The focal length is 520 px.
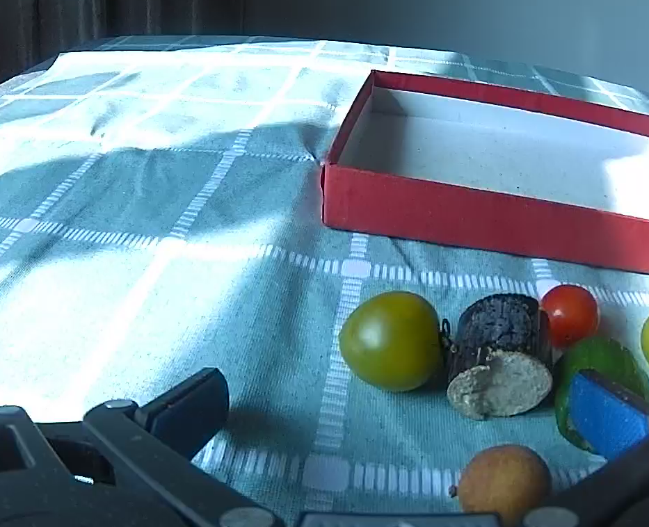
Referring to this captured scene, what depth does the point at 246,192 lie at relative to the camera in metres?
0.285

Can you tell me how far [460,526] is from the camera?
0.060 metres

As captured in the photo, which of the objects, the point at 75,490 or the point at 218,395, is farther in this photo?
the point at 218,395

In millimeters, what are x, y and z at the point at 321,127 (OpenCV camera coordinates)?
(-3, -96, 362)

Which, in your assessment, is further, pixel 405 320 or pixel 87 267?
pixel 87 267

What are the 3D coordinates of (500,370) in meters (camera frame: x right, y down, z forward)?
(0.054, 0.034, 0.153)

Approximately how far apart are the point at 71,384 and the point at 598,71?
1169mm

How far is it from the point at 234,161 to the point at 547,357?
0.225 m

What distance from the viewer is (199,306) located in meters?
0.207

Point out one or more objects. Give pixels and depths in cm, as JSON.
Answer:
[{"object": "green tomato", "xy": [393, 341], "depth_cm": 16.1}, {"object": "empty red tray", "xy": [573, 229], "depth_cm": 22.6}, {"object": "longan", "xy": [504, 479], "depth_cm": 12.1}]

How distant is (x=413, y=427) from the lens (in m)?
0.163

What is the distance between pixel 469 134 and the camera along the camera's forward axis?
0.366 metres

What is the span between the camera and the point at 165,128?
1.160 ft

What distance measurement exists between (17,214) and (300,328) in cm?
18.3

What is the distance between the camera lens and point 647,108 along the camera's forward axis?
0.515 metres

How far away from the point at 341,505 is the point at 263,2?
1307mm

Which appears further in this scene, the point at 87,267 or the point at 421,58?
the point at 421,58

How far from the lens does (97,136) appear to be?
13.42 inches
